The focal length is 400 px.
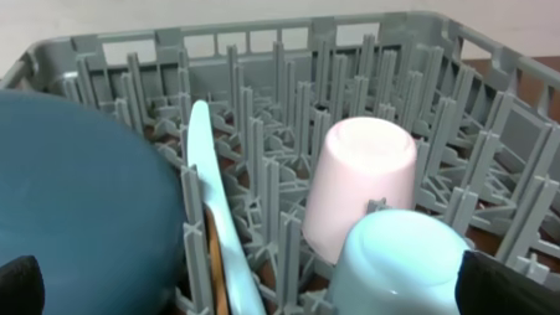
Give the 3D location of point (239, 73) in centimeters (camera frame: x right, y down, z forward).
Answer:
(-4.2, -8.6, 40.7)

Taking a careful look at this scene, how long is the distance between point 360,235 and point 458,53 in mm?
369

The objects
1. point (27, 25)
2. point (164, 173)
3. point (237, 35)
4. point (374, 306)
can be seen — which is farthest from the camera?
point (27, 25)

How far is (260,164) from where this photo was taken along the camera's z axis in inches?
12.74

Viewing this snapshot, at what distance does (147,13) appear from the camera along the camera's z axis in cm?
54.5

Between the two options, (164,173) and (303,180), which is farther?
(303,180)

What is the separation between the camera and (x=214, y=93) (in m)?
0.502

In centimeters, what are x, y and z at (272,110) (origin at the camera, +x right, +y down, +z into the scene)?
(-0.9, -5.5, 47.2)

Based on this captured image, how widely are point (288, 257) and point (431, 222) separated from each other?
0.270 ft

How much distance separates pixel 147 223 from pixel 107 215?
22 mm

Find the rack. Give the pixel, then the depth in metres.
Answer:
(268, 39), 0.489 metres

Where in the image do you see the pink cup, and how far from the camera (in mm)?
(358, 189), 247 mm

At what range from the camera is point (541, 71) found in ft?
1.207

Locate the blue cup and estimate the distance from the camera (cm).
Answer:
(404,280), 17.1 cm

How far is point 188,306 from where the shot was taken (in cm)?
26.5

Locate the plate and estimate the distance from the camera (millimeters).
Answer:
(6, 212), 184 millimeters

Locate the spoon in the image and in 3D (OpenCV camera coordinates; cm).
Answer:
(212, 206), at (-4.6, 3.3, 27.3)

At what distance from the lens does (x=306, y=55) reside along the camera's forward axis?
0.505m

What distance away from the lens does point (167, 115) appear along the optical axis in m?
0.473

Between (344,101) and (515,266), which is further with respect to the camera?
(344,101)

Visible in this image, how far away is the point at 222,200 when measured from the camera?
277 mm

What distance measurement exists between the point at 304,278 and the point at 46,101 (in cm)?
21.7
